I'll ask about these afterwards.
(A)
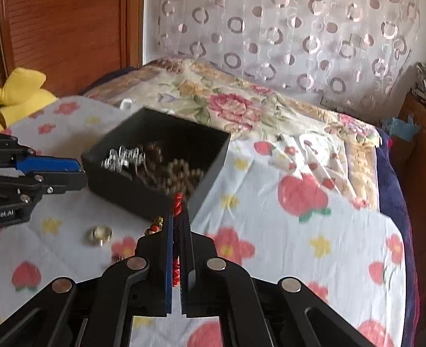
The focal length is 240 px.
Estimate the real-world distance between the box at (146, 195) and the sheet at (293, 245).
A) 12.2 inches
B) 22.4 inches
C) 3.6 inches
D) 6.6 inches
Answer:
D
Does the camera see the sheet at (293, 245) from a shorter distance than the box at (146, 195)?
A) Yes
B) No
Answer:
B
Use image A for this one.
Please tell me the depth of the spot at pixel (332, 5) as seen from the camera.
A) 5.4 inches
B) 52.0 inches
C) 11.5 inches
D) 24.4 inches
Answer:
B
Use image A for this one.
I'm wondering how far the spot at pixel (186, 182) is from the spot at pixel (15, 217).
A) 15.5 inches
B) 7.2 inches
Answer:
B
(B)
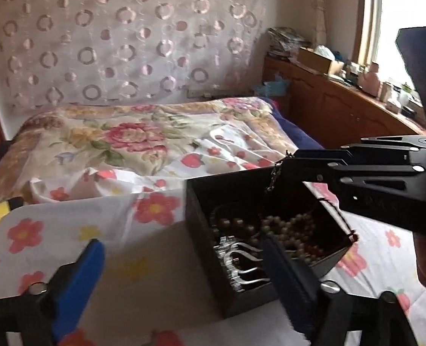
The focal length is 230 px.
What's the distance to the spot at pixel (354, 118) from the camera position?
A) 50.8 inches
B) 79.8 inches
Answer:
A
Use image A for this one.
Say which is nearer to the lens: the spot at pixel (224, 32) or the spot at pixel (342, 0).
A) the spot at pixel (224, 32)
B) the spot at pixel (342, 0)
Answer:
B
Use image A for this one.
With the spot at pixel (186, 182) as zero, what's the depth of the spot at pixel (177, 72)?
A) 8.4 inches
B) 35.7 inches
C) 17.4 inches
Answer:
B
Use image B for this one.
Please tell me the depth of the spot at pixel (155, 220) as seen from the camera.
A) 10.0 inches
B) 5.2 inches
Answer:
A
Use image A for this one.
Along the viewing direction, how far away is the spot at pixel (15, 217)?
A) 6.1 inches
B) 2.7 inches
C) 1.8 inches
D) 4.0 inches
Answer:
D
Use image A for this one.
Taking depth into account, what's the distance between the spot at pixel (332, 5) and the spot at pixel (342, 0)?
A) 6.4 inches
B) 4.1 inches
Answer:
B
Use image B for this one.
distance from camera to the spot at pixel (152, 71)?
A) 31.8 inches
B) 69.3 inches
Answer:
B
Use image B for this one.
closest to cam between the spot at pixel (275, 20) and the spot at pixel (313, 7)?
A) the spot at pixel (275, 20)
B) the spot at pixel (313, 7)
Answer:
B
